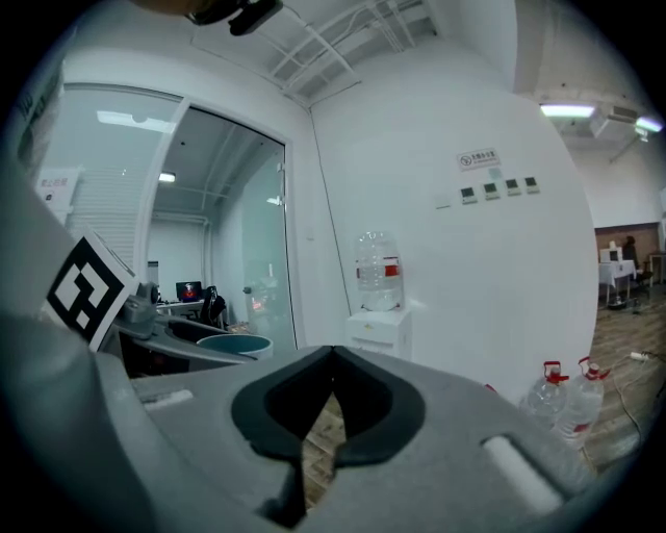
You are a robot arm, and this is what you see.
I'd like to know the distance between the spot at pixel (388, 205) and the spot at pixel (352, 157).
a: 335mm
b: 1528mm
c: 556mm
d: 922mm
c
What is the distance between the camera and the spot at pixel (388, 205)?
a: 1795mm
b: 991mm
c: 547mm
b
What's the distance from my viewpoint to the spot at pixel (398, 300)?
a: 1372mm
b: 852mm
b
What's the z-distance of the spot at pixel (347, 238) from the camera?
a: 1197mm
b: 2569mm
a
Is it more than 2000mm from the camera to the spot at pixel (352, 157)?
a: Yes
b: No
b
